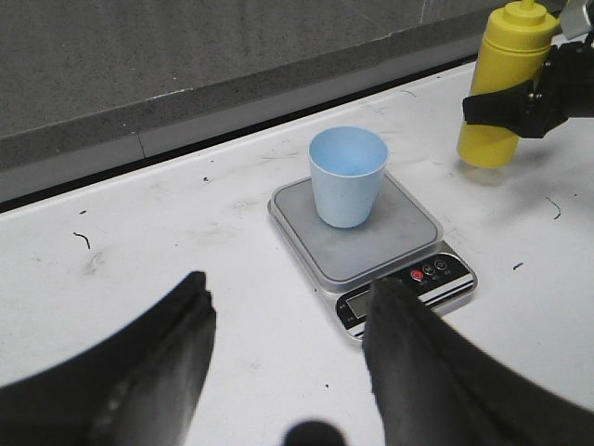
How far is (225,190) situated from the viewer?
1.838 feet

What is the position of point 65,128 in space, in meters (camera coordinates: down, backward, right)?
(-0.081, -0.507, -0.256)

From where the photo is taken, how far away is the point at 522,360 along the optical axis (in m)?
0.401

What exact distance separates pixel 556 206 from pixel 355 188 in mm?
280

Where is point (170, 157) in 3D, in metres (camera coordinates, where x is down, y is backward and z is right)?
(-0.060, -0.608, -0.170)

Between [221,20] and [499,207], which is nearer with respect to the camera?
[499,207]

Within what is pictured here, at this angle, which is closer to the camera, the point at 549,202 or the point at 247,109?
the point at 549,202

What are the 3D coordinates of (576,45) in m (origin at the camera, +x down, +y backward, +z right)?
(-0.145, -0.423, 0.258)

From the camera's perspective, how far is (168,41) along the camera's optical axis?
59.2cm

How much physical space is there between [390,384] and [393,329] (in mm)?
13

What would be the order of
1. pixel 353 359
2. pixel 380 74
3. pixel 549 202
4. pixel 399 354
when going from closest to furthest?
1. pixel 399 354
2. pixel 353 359
3. pixel 549 202
4. pixel 380 74

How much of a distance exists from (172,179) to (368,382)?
33.9cm

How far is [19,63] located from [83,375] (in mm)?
570

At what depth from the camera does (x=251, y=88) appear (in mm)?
590

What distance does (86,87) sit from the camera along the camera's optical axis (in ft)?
1.805

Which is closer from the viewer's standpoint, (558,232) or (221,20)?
(558,232)

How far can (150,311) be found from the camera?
93 mm

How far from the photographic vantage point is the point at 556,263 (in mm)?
476

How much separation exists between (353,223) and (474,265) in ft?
0.451

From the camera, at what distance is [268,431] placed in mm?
363

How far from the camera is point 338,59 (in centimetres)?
62.6

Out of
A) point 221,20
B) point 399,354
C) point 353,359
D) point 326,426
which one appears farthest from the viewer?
point 221,20

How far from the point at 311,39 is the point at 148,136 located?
25.9 cm
